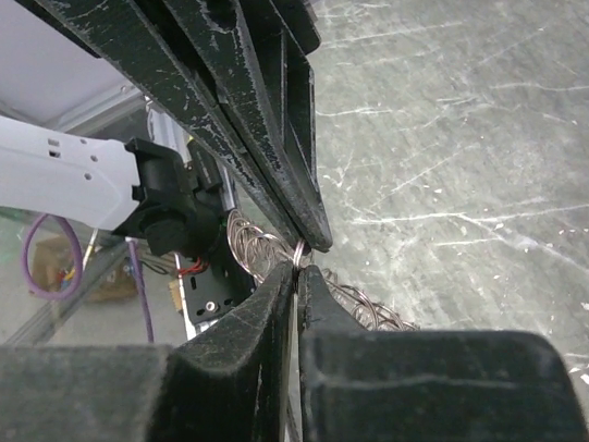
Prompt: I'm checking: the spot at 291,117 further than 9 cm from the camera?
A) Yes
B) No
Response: A)

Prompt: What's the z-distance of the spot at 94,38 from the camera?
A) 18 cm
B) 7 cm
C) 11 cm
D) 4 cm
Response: C)

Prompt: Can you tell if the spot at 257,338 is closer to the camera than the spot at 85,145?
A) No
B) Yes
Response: B)

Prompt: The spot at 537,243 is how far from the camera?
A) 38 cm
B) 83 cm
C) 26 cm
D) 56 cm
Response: A)

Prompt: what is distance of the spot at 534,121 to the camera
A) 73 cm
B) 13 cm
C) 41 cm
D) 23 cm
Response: C)

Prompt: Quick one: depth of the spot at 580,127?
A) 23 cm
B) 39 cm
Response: B)

